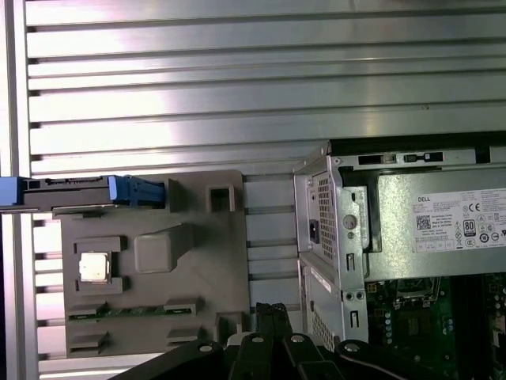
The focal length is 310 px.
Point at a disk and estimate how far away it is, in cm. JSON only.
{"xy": [79, 192], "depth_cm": 22.2}
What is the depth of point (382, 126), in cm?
38.6
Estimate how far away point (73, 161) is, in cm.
37.6
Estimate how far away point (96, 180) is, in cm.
22.6
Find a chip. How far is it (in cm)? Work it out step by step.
Pixel: (92, 267)
Edge pixels: (94, 252), (94, 282)
Span in the image = 282 - 252 = 30 px
True span ≈ 3.3 cm
Depth = focal length · true span / span in the image = 310 · 3.3 / 30 = 34.1 cm
